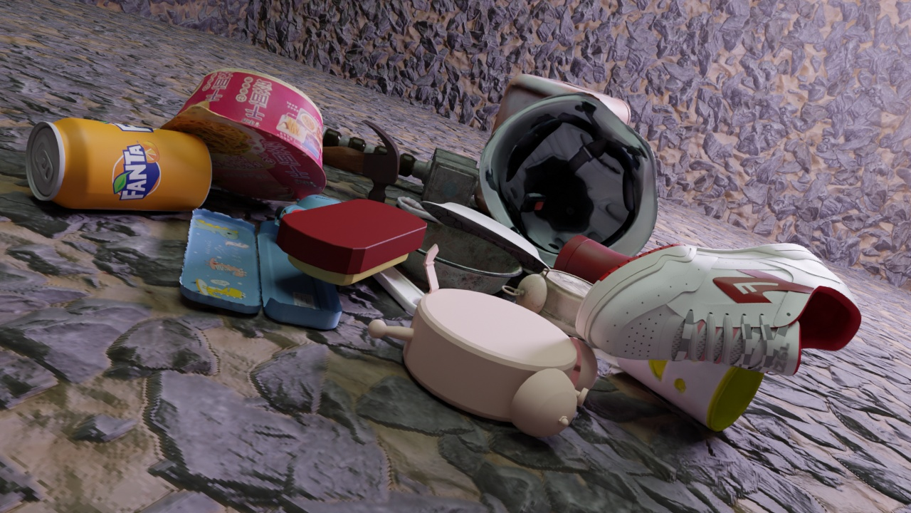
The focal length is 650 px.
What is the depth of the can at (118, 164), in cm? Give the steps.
Endpoints: (25, 162), (212, 166)
Physical span ≈ 17.3 cm
Apparent span = sqrt((212 - 25)^2 + (166 - 162)^2) = 187 px
Distance from the camera = focal length * physical span / apparent span = 650 * 17.3 / 187 = 60.1 cm
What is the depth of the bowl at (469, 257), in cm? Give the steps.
Endpoints: (421, 245), (519, 276)
Physical span ≈ 11.7 cm
Apparent span = sqrt((519 - 421)^2 + (276 - 245)^2) = 103 px
Distance from the camera = focal length * physical span / apparent span = 650 * 11.7 / 103 = 73.8 cm
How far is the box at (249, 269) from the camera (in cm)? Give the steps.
Endpoints: (179, 277), (341, 309)
Physical span ≈ 14.8 cm
Apparent span = sqrt((341 - 179)^2 + (309 - 277)^2) = 165 px
Distance from the camera = focal length * physical span / apparent span = 650 * 14.8 / 165 = 58.3 cm
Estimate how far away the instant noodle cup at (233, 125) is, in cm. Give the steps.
Endpoints: (160, 127), (323, 127)
Physical span ≈ 18.0 cm
Apparent span = 323 - 160 = 163 px
Distance from the camera = focal length * physical span / apparent span = 650 * 18.0 / 163 = 71.8 cm
